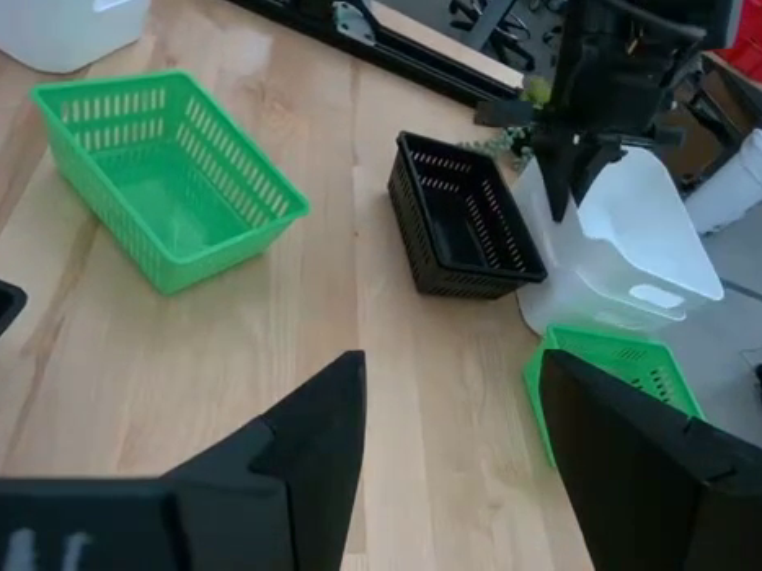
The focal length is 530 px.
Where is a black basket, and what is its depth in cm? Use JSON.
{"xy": [477, 242], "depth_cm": 51.1}
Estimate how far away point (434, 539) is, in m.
0.32
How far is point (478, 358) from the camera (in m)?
0.43
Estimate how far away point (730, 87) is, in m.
3.16
